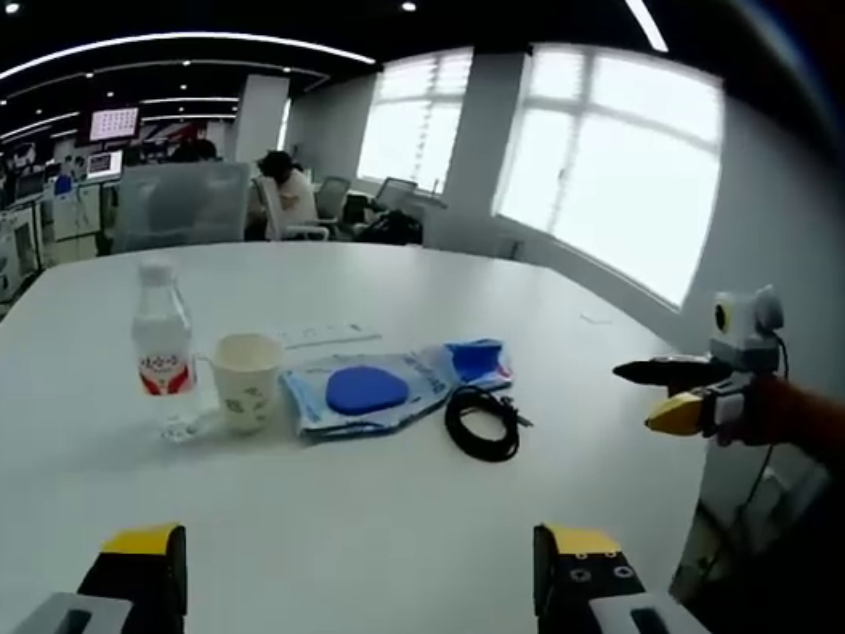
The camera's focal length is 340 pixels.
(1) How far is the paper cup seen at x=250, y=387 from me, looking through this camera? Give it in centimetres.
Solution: Around 30.7 cm
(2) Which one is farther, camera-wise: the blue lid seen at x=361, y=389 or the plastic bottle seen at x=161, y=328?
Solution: The blue lid
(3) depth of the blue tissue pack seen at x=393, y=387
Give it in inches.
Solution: Around 16.7 in
